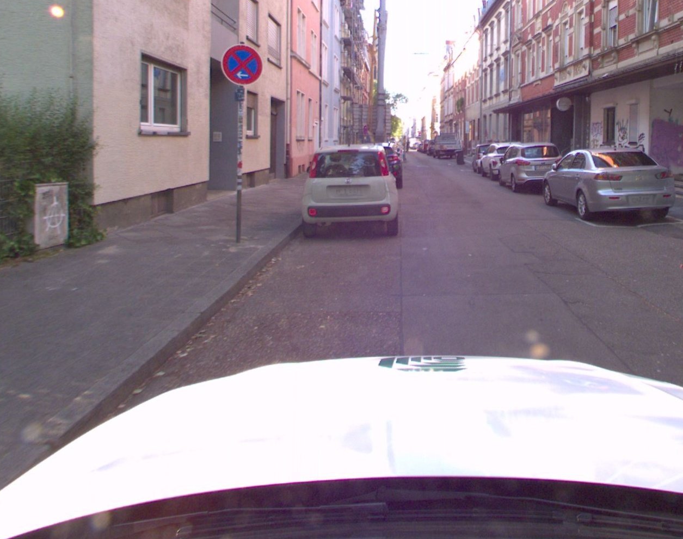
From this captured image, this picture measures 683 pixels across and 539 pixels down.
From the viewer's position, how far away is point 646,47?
14.3 m

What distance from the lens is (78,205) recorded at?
7701 millimetres

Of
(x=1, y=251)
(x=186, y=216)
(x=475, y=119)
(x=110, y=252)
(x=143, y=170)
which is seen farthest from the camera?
(x=475, y=119)

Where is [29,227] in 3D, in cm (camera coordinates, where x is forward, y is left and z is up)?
(679, 359, 55)

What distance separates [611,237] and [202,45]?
9123 mm

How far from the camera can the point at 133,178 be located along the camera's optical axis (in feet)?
29.1

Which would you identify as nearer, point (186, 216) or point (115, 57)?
point (115, 57)

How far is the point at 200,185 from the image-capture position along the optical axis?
12.0 m

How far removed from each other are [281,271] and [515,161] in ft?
38.3

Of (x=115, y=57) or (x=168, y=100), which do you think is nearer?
(x=115, y=57)

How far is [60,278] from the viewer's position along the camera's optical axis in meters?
5.96

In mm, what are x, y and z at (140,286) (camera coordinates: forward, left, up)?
(5863, 1993, -113)

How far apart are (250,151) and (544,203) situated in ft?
27.8

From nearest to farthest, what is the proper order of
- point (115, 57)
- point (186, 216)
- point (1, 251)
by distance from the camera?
point (1, 251) < point (115, 57) < point (186, 216)

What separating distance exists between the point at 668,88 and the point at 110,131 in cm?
1487

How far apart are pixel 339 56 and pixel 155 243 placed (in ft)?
100

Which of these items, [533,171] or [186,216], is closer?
[186,216]

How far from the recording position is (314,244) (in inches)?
333

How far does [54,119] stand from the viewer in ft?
24.7

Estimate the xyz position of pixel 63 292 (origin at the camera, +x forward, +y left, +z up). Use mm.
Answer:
(5527, 2548, -155)

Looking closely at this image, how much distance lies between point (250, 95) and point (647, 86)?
12132 millimetres

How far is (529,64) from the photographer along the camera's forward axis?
28530 millimetres

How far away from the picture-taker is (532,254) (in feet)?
23.2
